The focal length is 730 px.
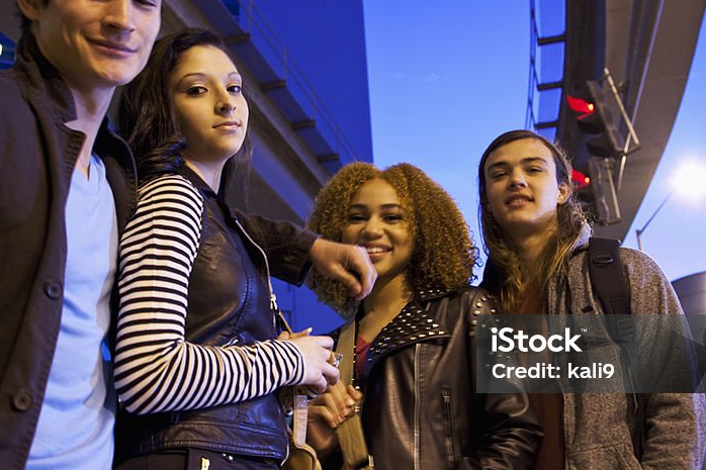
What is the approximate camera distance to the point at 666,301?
7.80 feet

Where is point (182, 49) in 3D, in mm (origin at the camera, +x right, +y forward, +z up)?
(-443, 1911, 484)

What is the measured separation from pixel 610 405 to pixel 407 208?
1.07 meters

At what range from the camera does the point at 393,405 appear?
7.62ft

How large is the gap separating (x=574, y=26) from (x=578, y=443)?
26.6 ft

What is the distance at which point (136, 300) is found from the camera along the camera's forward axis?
4.46 ft

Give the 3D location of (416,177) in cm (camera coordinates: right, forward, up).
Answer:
(26, 303, 24)

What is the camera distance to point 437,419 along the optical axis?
7.52ft

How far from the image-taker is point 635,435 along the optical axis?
2.25m

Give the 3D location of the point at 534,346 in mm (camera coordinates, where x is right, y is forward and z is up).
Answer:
(612, 2431, -375)

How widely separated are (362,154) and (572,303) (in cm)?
1571

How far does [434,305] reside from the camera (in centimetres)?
258

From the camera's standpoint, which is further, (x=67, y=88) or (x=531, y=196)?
(x=531, y=196)

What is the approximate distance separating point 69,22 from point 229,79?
0.57 m

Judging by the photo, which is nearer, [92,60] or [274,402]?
[92,60]

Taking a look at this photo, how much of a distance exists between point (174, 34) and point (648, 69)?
810 centimetres

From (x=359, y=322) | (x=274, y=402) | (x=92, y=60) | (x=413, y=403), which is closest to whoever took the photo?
(x=92, y=60)

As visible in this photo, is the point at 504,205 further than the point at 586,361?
Yes

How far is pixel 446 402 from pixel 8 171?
157cm

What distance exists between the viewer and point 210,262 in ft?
5.17

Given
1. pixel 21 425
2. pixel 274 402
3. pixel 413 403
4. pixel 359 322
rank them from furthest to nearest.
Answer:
pixel 359 322 → pixel 413 403 → pixel 274 402 → pixel 21 425

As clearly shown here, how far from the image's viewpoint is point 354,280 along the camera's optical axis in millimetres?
1834

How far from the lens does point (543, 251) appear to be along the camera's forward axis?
2787 millimetres
